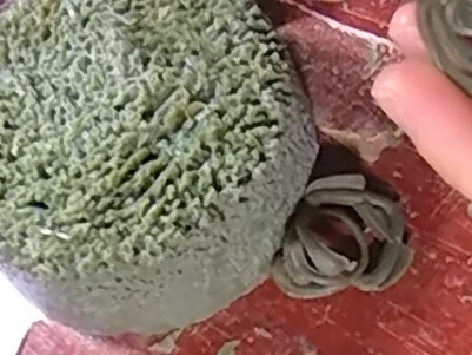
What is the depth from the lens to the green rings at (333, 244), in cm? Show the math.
Edges: (275, 256), (413, 256)
Real size parallel to the image plane: about 3.9 cm
Size in pixels = 413 - 275 = 138 px
Focal length: about 720 px
Distance from the camera = focal length * real size / size in pixels = 720 * 3.9 / 138 = 20.3 cm
